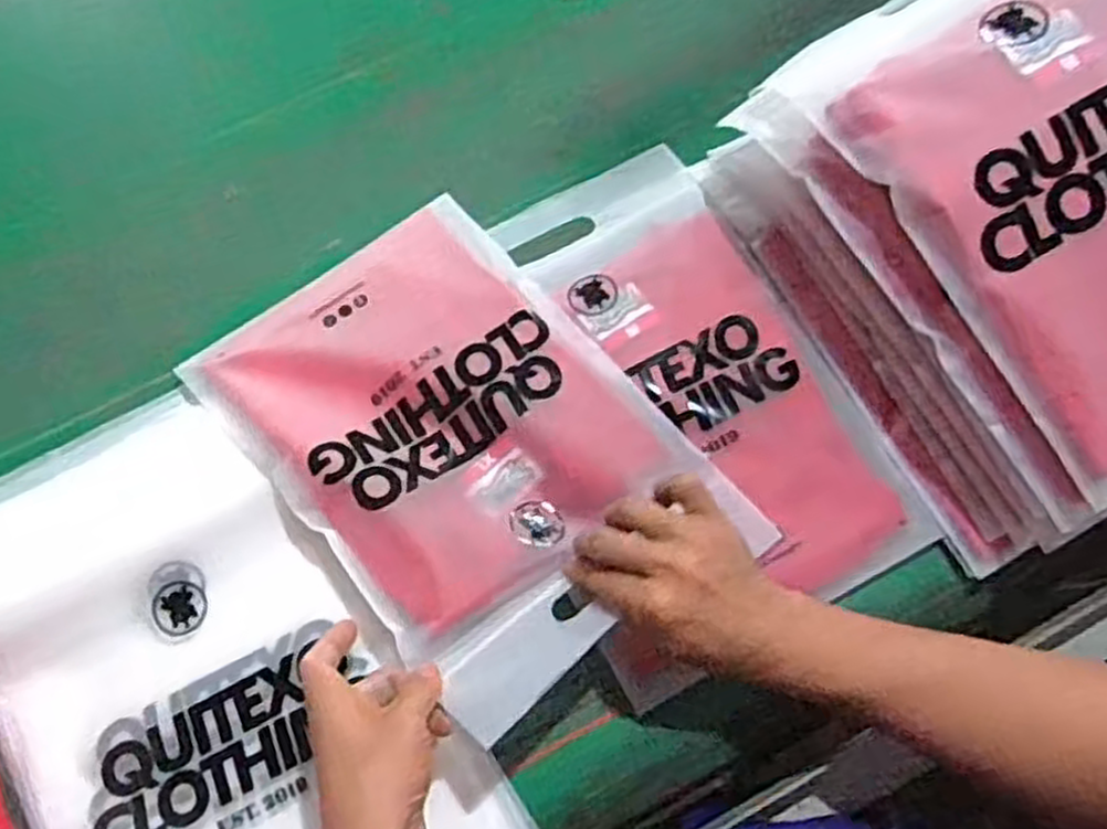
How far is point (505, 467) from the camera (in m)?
0.572
